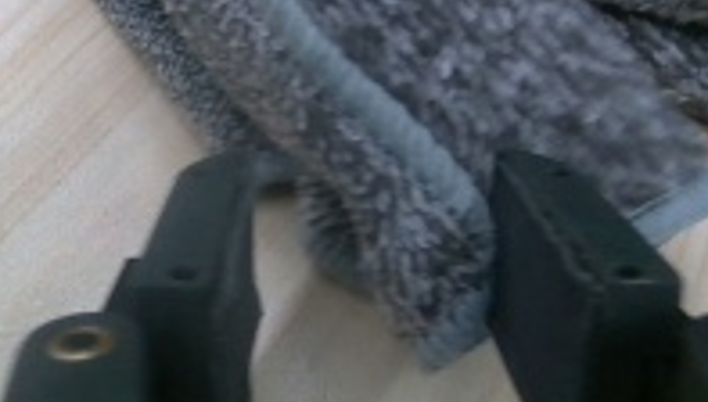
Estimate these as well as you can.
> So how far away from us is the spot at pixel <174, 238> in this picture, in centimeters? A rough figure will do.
Depth: 8 centimeters.
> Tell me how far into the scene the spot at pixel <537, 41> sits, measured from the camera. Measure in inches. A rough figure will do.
It's roughly 4 inches from the lens.
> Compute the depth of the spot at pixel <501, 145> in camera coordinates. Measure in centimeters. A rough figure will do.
Estimated at 10 centimeters.
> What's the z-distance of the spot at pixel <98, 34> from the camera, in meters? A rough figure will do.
0.16 meters or so.
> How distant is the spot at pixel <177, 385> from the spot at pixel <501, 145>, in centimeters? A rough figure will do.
They're about 5 centimeters apart.
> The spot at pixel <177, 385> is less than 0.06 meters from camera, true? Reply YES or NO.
NO.
